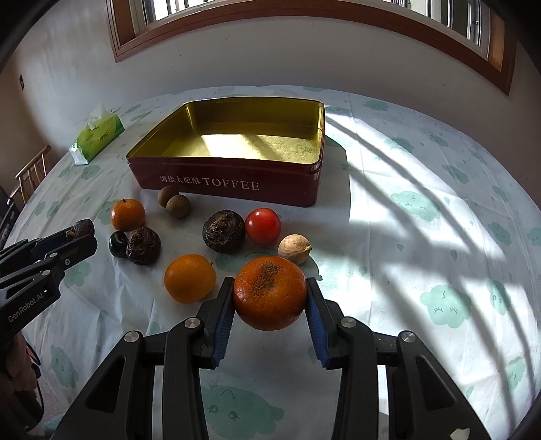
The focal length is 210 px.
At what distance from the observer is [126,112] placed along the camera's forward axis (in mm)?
497

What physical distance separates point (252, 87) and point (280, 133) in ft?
0.907

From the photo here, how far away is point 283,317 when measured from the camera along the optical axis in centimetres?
9.4

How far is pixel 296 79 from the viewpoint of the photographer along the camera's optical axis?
51.5cm

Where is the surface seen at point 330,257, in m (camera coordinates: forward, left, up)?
(0.171, -0.052, -0.023)

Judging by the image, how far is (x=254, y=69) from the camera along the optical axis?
0.519 metres

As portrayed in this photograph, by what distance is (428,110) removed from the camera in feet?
1.430

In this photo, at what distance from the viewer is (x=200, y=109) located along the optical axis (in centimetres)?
30.6

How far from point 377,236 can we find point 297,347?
0.407 feet

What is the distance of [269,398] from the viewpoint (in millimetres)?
109

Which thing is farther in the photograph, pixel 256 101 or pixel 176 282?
pixel 256 101

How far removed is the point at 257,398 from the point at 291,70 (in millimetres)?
719

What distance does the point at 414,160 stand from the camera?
9.91 inches

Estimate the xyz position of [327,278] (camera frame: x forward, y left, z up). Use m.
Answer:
(0.160, -0.047, -0.039)

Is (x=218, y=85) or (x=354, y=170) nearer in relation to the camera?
(x=354, y=170)

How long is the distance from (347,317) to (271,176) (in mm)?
137

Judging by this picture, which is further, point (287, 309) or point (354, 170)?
point (354, 170)
